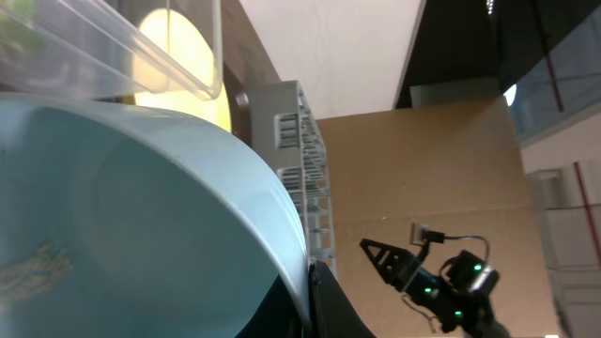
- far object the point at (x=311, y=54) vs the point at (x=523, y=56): point at (x=523, y=56)
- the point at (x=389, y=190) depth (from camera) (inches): 43.8
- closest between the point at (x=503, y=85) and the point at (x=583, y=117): point at (x=503, y=85)
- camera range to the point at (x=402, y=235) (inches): 42.3
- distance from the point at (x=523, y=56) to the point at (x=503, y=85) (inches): 5.1
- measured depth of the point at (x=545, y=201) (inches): 92.5
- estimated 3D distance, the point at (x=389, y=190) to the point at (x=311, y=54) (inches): 22.6
